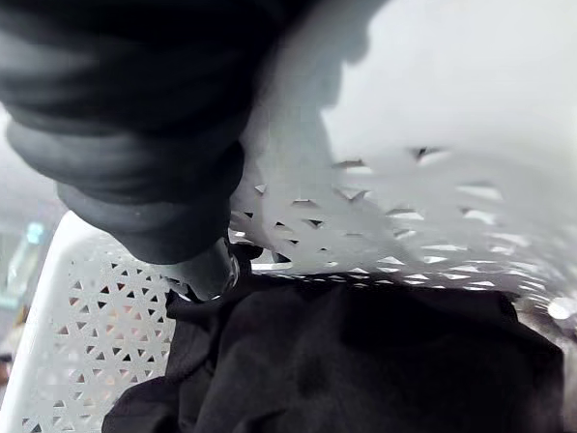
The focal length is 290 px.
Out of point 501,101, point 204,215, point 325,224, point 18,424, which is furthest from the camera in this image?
point 18,424

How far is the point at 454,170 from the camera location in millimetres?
62

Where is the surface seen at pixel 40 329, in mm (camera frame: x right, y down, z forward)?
(-142, 64, 158)

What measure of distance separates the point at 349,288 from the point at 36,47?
14.1cm

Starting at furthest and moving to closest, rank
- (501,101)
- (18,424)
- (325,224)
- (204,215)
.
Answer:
(18,424), (325,224), (204,215), (501,101)

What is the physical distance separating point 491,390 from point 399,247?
70mm

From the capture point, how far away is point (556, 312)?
11.6cm

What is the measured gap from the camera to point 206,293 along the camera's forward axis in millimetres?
100

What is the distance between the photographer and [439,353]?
0.121 metres

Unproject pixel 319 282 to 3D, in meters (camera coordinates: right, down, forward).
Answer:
(0.017, 0.035, 0.155)

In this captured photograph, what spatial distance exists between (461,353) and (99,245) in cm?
19.4

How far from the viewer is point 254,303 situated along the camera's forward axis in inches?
6.13

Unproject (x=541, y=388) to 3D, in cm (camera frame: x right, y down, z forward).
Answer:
(10.0, 6.8, 11.4)

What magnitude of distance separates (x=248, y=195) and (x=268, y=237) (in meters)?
0.028

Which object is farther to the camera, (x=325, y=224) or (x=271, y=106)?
(x=325, y=224)

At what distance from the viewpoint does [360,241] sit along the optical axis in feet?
0.333

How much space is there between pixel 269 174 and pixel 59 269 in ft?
0.536

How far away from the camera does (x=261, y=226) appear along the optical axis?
0.102 metres

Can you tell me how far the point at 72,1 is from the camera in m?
0.033

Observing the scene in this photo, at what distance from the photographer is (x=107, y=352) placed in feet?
0.613

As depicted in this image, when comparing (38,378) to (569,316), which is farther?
(38,378)

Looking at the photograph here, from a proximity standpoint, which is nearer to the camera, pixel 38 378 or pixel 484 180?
pixel 484 180
